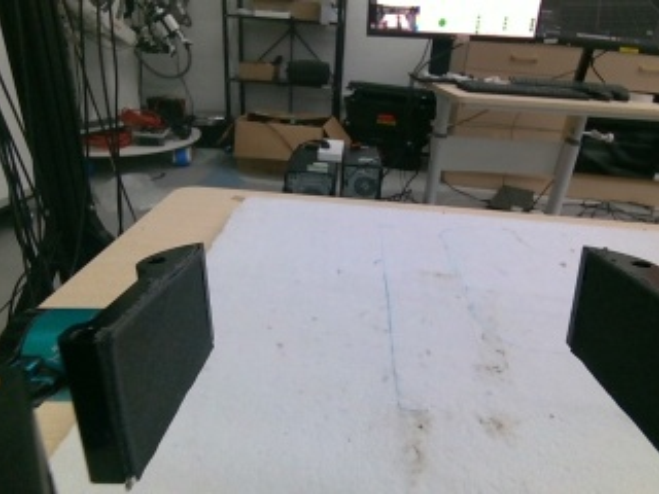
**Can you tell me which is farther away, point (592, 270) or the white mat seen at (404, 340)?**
the white mat seen at (404, 340)

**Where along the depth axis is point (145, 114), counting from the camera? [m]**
2.64 m

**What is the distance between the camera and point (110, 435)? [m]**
0.07 m

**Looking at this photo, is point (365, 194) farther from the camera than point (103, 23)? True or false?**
false

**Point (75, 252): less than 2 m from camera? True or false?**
true

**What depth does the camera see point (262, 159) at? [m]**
2.56 m

